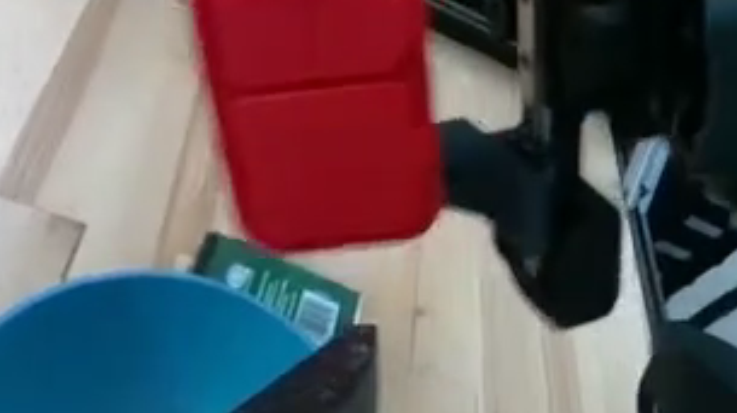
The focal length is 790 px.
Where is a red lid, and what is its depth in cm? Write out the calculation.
Pixel: (308, 15)
Opposite edges: (216, 108), (427, 86)
Span in pixels = √((427 − 216)² + (108 − 86)²) = 212 px
Real span ≈ 4.4 cm
Distance from the camera = focal length × real span ÷ span in pixels = 790 × 4.4 ÷ 212 = 16.4 cm
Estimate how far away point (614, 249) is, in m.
0.24
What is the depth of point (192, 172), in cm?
42.0
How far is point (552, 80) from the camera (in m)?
0.23
